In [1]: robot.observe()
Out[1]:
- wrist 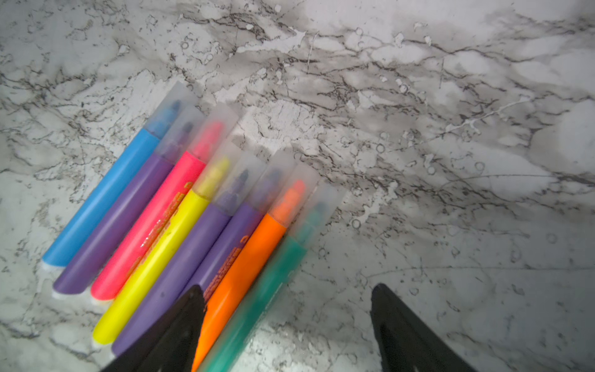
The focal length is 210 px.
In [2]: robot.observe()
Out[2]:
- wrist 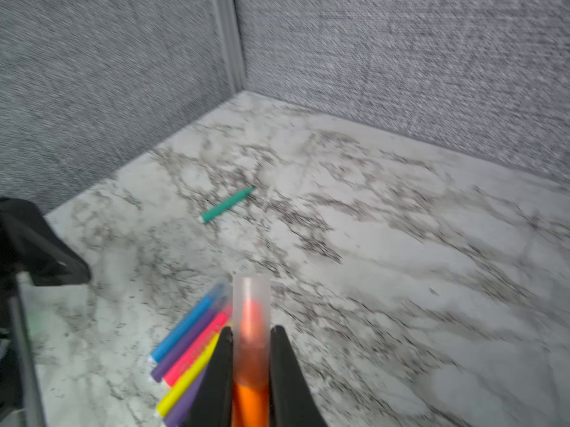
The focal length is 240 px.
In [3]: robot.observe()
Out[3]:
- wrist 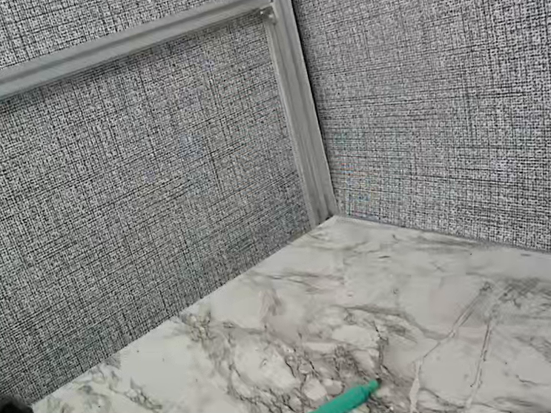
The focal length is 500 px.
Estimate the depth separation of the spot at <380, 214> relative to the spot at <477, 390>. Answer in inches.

Approximately 16.8 inches.

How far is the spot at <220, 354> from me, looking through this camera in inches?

Approximately 24.9 inches.

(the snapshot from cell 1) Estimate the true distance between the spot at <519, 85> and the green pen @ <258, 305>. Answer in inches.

Approximately 8.0 inches.

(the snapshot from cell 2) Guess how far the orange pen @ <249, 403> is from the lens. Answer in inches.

Approximately 3.0 inches.

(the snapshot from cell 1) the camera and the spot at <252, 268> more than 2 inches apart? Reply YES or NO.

YES.

